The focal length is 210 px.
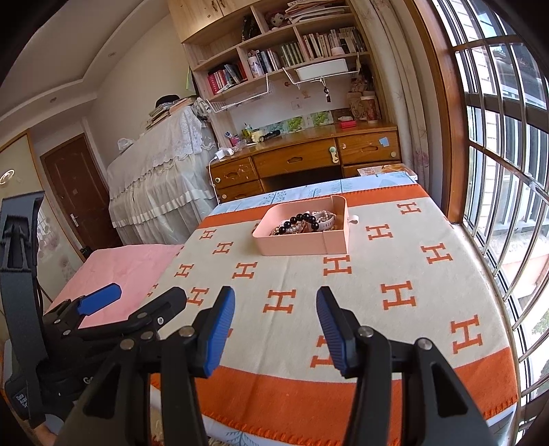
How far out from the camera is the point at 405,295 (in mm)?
236

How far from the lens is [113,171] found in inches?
69.08

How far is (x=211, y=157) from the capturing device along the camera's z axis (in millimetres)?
1438

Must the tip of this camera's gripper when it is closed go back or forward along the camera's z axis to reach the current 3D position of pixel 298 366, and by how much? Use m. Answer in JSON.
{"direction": "forward", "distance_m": 0.083}

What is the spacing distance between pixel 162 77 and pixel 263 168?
5.022 feet

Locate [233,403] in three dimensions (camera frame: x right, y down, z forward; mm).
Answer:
(-49, 198, 187)

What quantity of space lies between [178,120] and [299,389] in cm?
165.8

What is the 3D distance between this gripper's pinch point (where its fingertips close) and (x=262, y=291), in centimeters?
21.4

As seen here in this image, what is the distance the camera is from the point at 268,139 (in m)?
1.446

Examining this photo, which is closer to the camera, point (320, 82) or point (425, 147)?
point (425, 147)

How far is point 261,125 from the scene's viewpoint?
4.977 ft

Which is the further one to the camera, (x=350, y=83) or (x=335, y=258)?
(x=350, y=83)

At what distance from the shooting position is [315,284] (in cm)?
31.3

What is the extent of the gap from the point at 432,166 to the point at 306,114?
99.5 centimetres

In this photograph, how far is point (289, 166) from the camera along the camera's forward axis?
44.93 inches

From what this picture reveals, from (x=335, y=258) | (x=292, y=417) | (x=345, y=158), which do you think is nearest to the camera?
(x=292, y=417)

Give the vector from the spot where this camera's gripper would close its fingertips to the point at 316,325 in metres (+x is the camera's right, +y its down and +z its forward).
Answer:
(0.052, 0.079, 0.125)

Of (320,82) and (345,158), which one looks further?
(320,82)

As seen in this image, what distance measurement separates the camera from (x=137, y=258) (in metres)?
0.952

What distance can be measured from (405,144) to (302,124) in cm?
84.8

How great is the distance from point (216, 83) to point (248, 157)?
0.765m

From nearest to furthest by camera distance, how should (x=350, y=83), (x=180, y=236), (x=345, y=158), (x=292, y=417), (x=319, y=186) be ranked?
1. (x=292, y=417)
2. (x=319, y=186)
3. (x=345, y=158)
4. (x=350, y=83)
5. (x=180, y=236)

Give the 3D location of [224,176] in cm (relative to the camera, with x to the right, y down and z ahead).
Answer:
(-32.9, -38.7, 128.9)

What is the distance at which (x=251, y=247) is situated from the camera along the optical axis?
0.454 m

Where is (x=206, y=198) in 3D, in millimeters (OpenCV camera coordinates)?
(-492, -271, 1423)

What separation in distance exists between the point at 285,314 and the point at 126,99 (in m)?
2.750

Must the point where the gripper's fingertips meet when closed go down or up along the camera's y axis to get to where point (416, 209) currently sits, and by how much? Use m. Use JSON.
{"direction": "up", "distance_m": 0.095}
